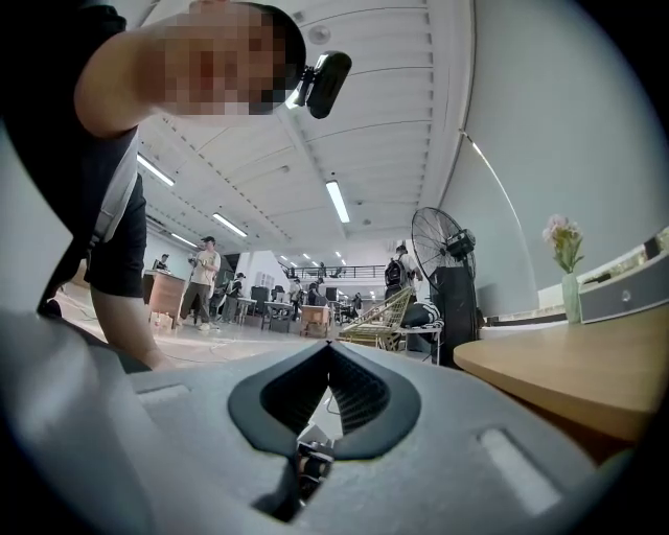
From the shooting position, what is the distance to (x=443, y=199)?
190.0cm

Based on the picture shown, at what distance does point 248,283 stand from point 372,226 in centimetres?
311.1

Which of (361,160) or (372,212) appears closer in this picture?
(361,160)

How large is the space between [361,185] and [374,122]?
1.024m

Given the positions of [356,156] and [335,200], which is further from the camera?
[335,200]

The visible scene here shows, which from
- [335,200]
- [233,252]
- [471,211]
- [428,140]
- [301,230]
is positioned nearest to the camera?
[471,211]

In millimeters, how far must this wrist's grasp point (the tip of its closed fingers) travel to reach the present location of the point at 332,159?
2545

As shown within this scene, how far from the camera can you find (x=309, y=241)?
12.871ft

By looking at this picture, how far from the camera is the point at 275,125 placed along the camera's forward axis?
1.537m

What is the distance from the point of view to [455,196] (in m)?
1.597

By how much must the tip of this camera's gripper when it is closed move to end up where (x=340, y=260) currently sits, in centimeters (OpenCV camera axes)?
(19.4, -20.1, 405.6)

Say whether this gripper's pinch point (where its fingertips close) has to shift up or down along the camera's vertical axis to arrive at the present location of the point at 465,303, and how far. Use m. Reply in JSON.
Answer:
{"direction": "down", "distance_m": 0.231}

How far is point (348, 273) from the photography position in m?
4.028

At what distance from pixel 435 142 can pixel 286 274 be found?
4.052 m

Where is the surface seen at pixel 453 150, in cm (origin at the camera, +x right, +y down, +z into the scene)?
(140.5, -135.3, 134.2)

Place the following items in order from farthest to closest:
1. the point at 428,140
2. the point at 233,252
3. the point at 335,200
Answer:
the point at 233,252, the point at 335,200, the point at 428,140

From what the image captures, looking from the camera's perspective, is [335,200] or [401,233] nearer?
[335,200]

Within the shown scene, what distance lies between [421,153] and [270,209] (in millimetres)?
2823

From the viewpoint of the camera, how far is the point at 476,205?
1.245 meters

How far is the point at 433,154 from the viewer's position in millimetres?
1610

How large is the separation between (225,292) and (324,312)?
2.245 metres

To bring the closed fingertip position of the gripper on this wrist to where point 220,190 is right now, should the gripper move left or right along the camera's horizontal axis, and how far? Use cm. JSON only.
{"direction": "left", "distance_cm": 208.4}

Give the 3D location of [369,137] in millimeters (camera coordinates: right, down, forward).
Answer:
(485, -1721, 1741)

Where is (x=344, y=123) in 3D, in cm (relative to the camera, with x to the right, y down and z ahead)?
(14.2, -180.2, 159.8)

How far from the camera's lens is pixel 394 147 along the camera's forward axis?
6.024 feet

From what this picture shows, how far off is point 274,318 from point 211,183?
2926mm

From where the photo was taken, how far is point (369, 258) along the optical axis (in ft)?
13.181
